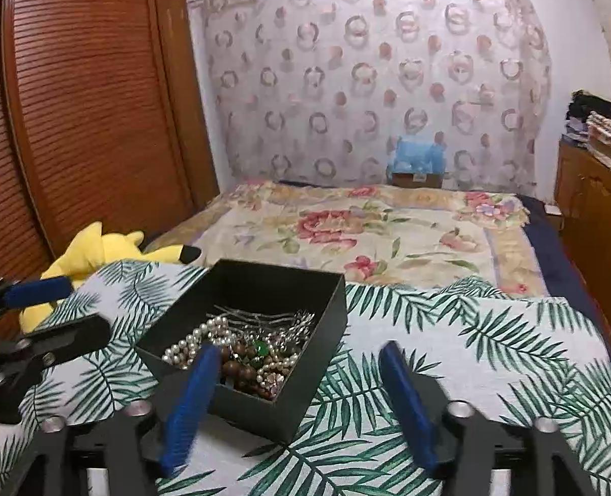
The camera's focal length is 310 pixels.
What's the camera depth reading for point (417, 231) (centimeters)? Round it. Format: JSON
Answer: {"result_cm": 102}
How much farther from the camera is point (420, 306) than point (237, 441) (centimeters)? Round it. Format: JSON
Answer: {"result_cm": 10}
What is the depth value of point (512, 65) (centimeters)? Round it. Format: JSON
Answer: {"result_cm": 132}
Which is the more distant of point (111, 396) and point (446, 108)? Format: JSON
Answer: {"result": "point (446, 108)"}
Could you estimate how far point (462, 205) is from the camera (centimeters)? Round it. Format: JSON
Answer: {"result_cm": 116}
